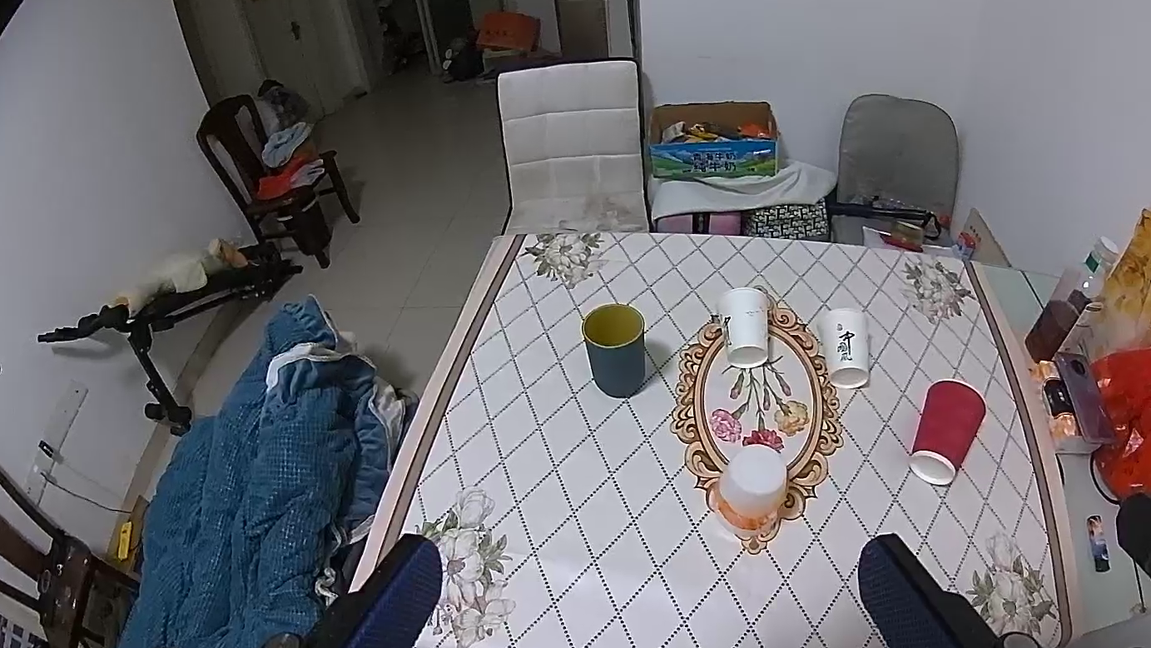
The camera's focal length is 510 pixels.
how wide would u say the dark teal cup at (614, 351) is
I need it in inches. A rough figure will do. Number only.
3

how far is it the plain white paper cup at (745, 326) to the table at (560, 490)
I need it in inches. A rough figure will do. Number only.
12

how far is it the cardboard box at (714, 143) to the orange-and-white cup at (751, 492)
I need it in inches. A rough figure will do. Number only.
41

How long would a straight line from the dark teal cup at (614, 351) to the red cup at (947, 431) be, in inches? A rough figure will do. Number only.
16

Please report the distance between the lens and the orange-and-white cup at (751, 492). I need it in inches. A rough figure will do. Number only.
19

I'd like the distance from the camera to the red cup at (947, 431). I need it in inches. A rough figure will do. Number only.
20

